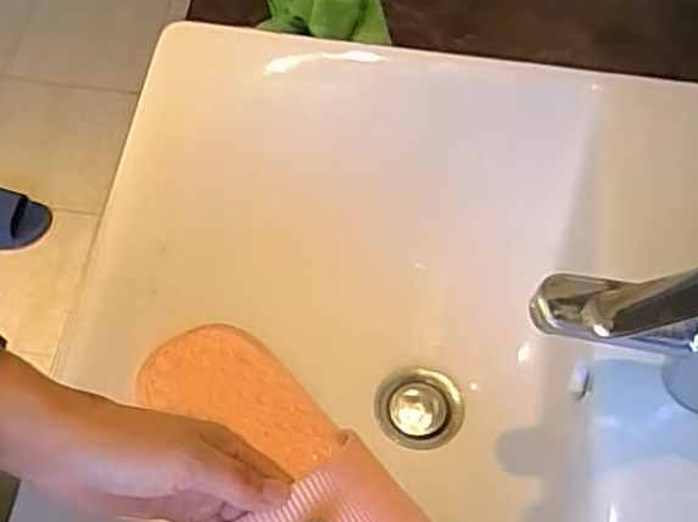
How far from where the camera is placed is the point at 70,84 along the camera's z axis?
1567 millimetres

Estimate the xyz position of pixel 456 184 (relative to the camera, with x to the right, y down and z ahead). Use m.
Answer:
(0.079, -0.054, 0.602)

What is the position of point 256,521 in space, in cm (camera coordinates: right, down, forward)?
(-4.2, 11.7, 33.3)

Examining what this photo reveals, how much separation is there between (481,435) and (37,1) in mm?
1498

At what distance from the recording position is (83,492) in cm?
32.4

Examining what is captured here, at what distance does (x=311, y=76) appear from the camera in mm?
590

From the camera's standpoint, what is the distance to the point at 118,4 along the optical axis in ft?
5.494

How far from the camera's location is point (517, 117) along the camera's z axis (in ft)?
1.932

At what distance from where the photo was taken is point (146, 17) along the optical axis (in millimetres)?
1663

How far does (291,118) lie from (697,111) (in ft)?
0.930

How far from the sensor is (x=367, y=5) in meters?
0.732

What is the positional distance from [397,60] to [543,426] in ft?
0.924

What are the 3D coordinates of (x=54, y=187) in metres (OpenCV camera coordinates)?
(-0.550, -0.129, 1.452)

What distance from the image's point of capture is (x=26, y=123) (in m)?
1.522

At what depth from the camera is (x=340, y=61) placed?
590 millimetres

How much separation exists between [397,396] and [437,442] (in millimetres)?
45
